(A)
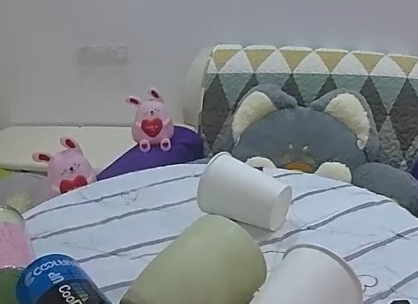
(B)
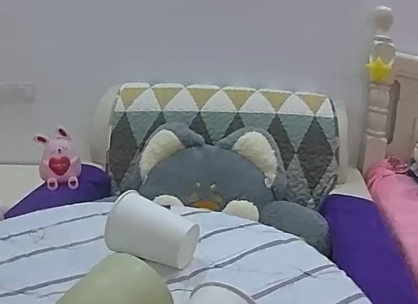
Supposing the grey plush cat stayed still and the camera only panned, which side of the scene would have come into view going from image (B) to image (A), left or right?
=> Left
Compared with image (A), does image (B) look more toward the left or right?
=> Right
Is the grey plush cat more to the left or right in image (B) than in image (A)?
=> Left
